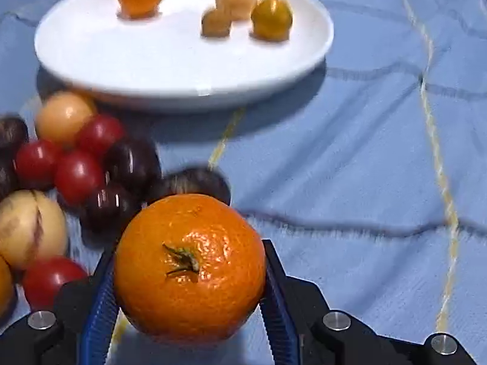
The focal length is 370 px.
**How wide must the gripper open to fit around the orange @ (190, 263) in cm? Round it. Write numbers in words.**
Four centimetres.

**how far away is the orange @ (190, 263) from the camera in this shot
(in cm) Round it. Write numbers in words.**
Nine centimetres.

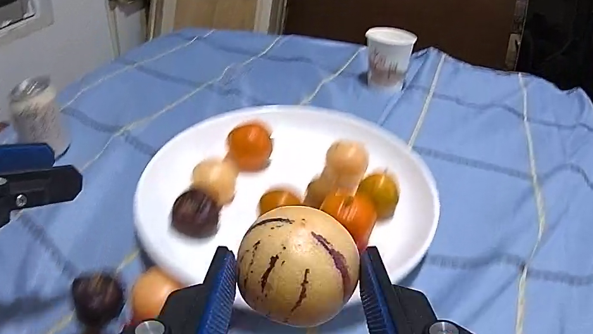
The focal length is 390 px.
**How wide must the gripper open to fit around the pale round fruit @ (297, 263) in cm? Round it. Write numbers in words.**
Four centimetres.

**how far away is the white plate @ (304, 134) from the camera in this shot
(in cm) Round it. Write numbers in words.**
Forty-two centimetres.

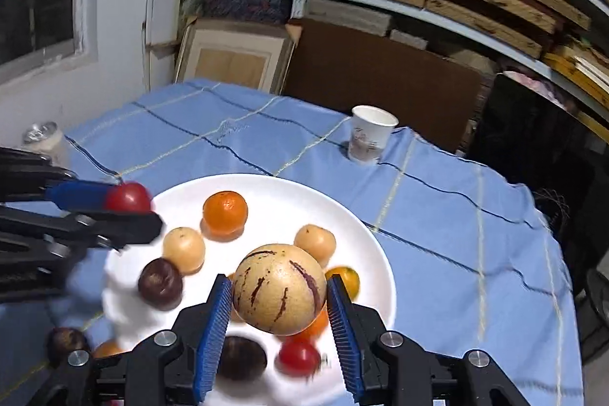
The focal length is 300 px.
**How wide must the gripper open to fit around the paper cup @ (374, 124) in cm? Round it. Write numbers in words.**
Six centimetres.

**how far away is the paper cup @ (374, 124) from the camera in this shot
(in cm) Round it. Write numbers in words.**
Forty-two centimetres.

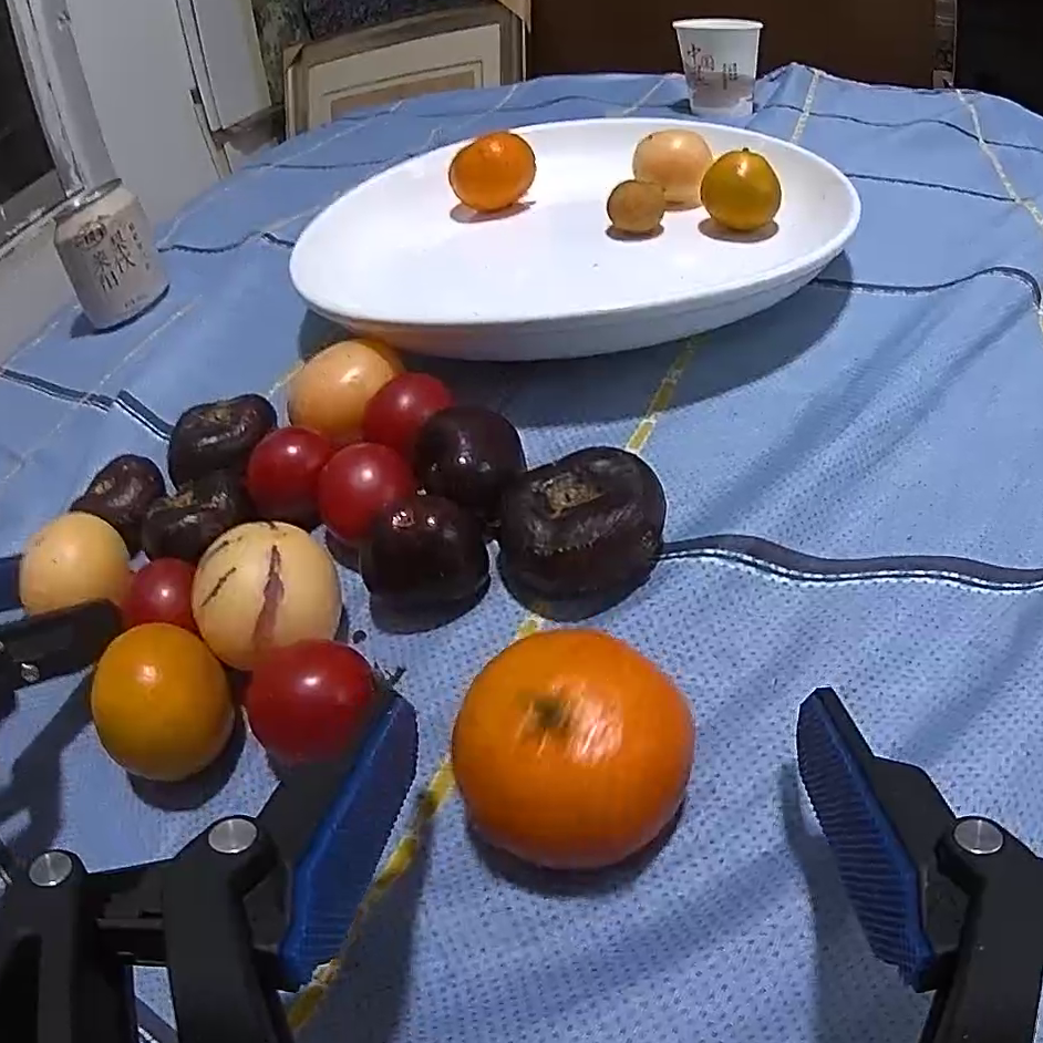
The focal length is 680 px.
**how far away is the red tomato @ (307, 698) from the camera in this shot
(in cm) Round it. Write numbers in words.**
Thirteen centimetres.

